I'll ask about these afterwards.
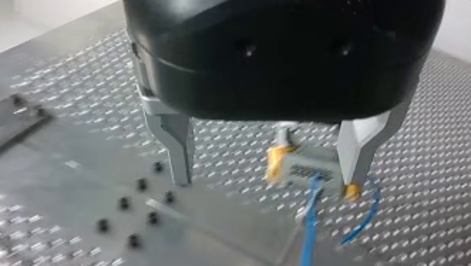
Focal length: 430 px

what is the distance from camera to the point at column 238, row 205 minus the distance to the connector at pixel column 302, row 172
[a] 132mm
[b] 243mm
[a]
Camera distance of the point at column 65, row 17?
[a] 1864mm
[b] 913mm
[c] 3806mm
[a]
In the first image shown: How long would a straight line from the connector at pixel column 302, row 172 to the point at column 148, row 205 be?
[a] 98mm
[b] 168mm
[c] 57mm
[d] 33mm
[b]
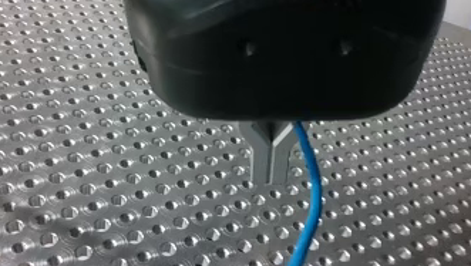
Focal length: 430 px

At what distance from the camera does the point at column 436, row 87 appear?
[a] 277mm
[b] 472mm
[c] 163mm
[b]
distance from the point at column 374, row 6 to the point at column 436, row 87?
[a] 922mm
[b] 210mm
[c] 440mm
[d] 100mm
[c]
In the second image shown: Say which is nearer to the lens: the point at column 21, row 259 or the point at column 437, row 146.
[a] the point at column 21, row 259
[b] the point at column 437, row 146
[a]
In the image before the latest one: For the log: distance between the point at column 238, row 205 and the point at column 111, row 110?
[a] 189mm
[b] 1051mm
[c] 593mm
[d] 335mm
[a]
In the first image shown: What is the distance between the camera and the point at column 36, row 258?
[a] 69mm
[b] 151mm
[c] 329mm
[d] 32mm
[c]
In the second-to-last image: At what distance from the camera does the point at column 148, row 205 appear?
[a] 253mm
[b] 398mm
[b]
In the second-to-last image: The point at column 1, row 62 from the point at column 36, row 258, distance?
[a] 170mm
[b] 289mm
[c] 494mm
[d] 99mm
[b]
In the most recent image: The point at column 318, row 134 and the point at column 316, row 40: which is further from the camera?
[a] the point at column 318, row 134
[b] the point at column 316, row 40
[a]
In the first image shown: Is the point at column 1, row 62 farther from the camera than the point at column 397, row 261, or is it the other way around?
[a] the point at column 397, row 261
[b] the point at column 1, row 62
[b]
